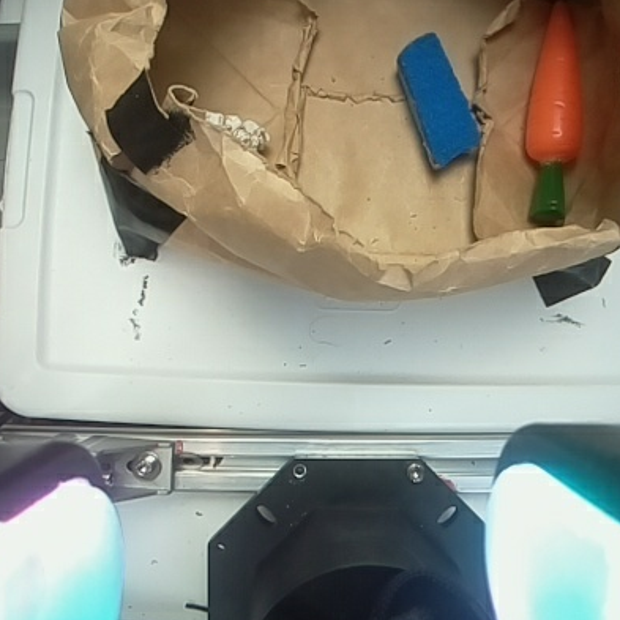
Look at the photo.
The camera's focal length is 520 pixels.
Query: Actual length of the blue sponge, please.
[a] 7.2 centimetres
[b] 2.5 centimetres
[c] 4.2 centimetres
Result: a
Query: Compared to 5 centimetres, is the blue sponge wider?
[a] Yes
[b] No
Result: b
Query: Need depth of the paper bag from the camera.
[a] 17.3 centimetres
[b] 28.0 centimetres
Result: a
